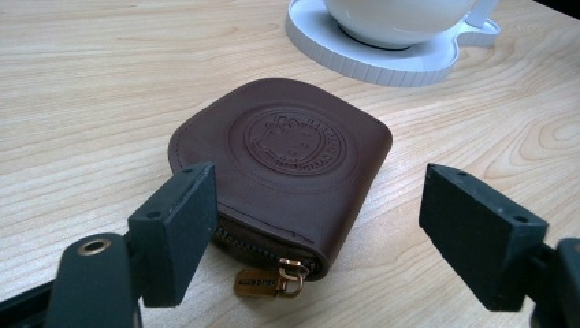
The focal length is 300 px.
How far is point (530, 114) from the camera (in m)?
0.252
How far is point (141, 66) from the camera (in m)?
0.209
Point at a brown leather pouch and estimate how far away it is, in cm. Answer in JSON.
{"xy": [294, 146], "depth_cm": 13.8}
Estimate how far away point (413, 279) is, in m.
0.136
